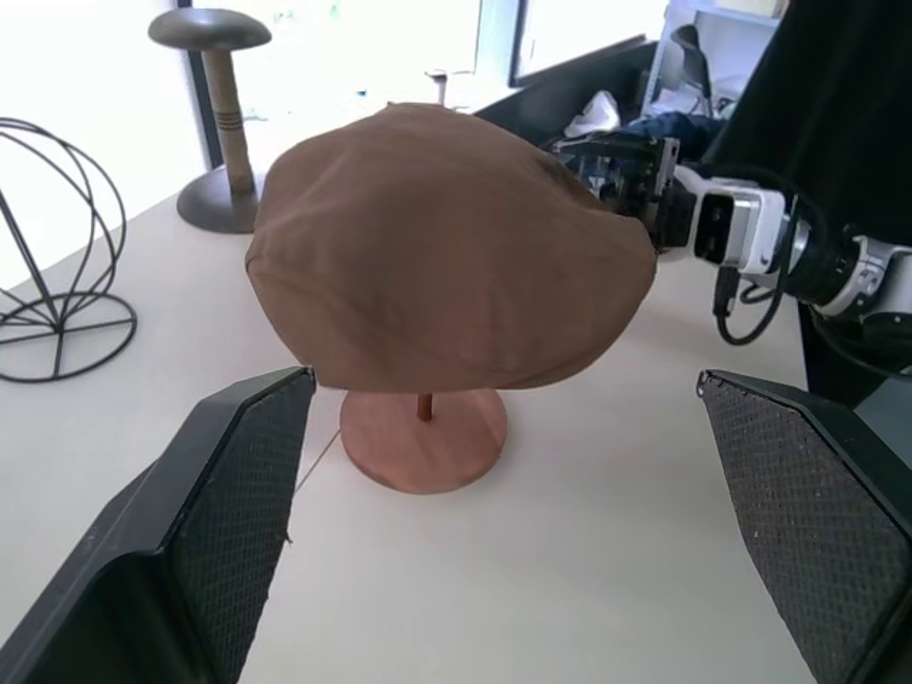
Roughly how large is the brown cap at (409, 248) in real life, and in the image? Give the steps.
Actual size ≈ 20.9 cm
Edge pixels: (250, 248), (651, 248)
Size in the image = 651 - 250 = 401 px
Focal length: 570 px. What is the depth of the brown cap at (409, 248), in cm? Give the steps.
Depth = focal length · actual size / size in the image = 570 · 20.9 / 401 = 29.7 cm
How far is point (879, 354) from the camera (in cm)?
41.0
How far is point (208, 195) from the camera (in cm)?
69.8
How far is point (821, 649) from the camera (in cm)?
7.0
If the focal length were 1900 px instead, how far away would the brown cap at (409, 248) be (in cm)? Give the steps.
Depth = focal length · actual size / size in the image = 1900 · 20.9 / 401 = 99.0 cm
